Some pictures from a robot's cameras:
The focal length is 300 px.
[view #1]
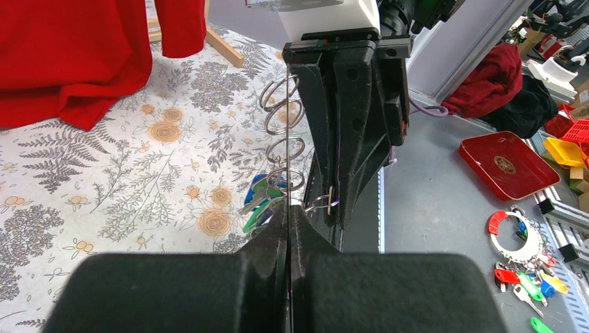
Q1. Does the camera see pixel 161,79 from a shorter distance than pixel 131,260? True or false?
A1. False.

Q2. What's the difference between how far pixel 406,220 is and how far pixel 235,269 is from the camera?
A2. 0.463 m.

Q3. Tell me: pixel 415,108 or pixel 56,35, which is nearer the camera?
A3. Pixel 56,35.

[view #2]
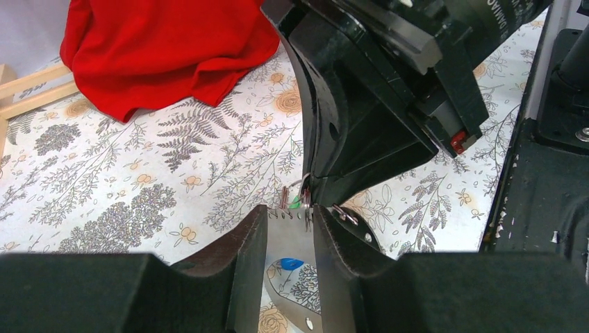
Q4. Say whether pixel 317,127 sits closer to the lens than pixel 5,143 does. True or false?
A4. True.

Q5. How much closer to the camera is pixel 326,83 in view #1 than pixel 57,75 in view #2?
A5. 0.232 m.

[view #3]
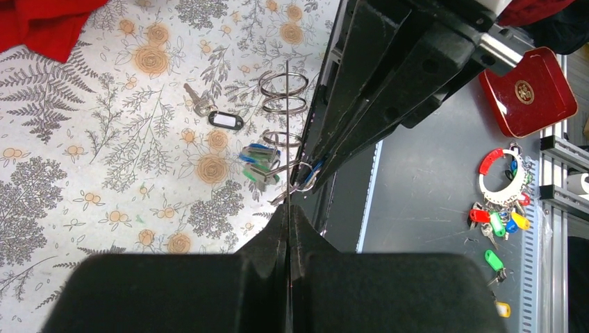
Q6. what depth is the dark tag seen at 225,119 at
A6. 0.423 m.

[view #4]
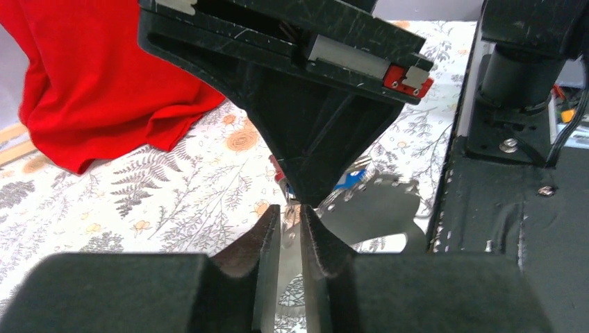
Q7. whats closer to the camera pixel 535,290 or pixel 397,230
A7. Pixel 535,290.

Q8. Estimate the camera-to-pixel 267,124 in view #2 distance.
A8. 0.354 m.

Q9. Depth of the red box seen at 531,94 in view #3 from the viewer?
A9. 0.654 m.

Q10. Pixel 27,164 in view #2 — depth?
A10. 0.370 m.

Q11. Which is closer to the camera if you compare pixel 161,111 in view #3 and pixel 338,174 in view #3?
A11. Pixel 161,111 in view #3.

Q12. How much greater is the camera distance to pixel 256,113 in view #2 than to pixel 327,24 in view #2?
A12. 0.280 m.

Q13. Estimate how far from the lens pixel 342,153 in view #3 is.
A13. 0.177 m.

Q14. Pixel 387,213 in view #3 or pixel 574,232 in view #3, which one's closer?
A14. Pixel 387,213 in view #3.

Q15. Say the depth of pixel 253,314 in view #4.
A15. 0.056 m.

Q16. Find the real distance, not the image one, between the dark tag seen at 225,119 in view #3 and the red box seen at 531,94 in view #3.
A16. 0.670 m.

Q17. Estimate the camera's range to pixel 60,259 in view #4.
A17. 0.033 m.

